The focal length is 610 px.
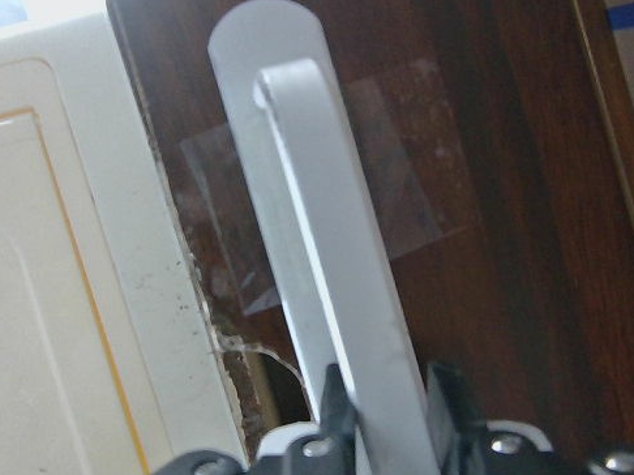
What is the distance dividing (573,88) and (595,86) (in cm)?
1.0

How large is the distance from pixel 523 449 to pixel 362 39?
0.629 ft

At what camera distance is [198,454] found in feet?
0.35

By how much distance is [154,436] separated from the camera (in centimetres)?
25.2

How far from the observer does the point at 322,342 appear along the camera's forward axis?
16.7cm

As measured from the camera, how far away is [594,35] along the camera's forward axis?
263 millimetres

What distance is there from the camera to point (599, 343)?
0.868ft

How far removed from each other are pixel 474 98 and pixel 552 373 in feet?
0.41

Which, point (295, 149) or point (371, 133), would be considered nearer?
point (295, 149)

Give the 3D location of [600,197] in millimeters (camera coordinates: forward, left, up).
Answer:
(264, -126, 18)

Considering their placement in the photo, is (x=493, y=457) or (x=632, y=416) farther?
(x=632, y=416)

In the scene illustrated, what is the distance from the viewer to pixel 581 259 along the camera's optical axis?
0.26m

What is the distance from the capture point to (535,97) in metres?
0.26

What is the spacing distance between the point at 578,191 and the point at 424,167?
70mm

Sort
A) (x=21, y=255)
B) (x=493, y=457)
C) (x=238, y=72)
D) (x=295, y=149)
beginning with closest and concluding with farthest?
(x=493, y=457), (x=295, y=149), (x=238, y=72), (x=21, y=255)

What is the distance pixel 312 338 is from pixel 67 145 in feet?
0.47

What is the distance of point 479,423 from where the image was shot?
12.0 cm

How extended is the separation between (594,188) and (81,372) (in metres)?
0.23

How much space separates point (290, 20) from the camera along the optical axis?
16.4 centimetres

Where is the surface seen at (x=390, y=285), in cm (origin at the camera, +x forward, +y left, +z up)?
(14.7, -1.8, -1.2)

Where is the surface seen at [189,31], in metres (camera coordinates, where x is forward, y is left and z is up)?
(0.248, 0.051, 0.082)

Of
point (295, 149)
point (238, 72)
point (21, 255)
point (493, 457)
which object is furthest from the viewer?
point (21, 255)
